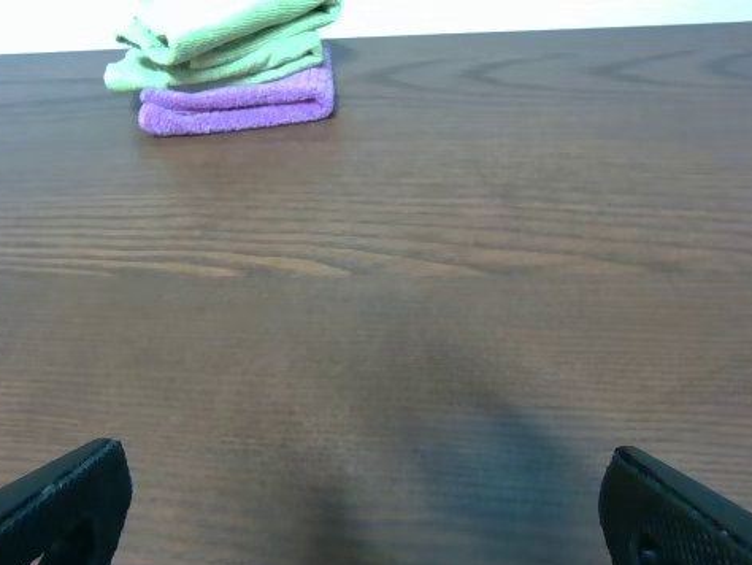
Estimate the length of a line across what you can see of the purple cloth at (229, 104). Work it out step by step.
True span ≈ 15.4 cm
Edge pixels: (142, 127), (332, 78)
Span in pixels = √((332 − 142)² + (127 − 78)²) = 196 px
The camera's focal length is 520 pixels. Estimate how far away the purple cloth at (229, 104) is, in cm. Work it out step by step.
Distance from the camera = focal length × true span / span in pixels = 520 × 15.4 / 196 = 40.9 cm
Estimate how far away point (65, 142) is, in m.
0.418
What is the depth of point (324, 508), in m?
0.197
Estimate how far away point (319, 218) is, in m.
0.325
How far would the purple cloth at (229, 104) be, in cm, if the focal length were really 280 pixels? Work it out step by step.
Distance from the camera = focal length × true span / span in pixels = 280 × 15.4 / 196 = 22.0 cm
